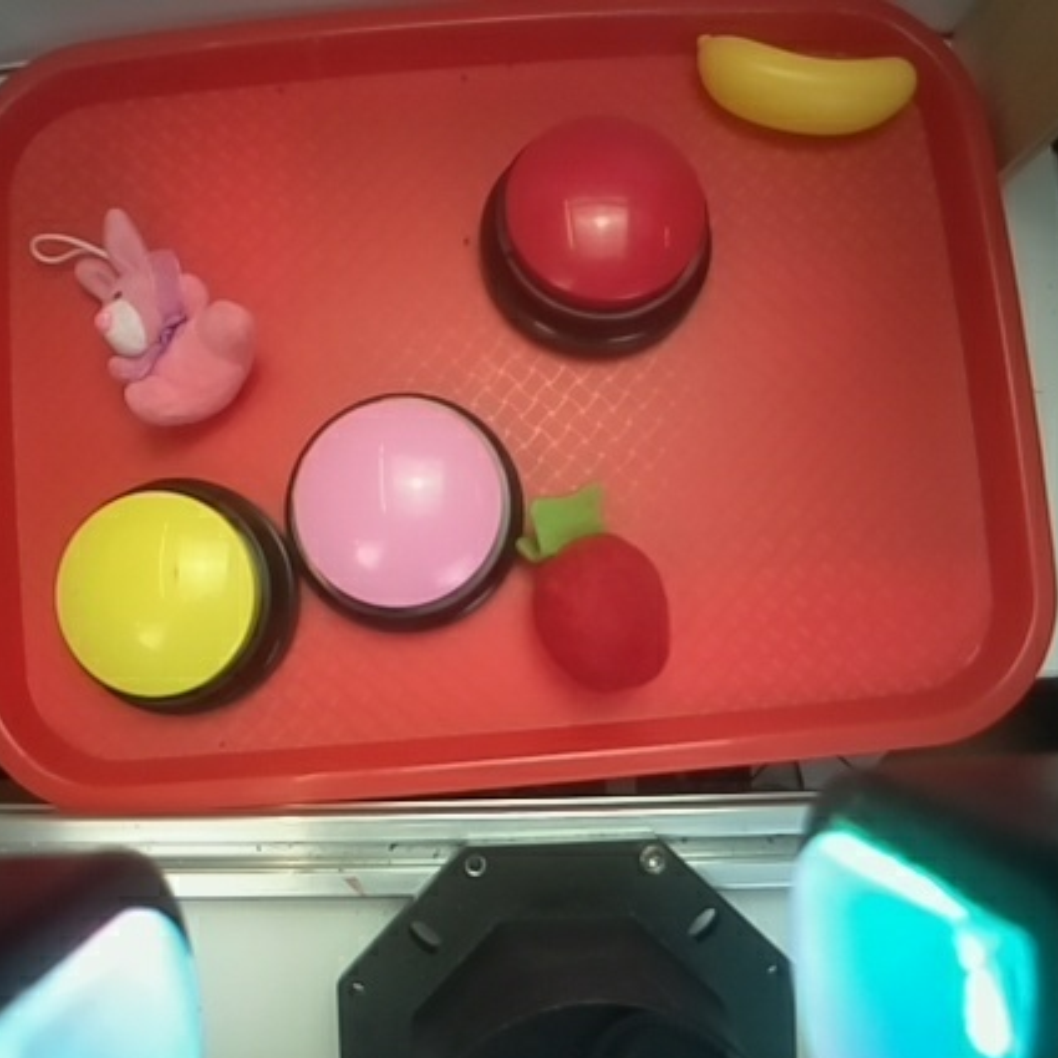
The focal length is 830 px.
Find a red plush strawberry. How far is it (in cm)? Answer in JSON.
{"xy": [601, 606], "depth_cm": 28.2}
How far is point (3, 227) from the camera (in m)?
0.312
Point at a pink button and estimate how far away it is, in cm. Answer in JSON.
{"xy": [399, 499], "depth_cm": 28.0}
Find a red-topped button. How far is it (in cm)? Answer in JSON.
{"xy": [601, 220], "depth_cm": 28.7}
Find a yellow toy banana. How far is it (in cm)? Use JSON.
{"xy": [807, 88], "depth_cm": 31.2}
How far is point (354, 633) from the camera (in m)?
0.308
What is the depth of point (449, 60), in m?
0.321
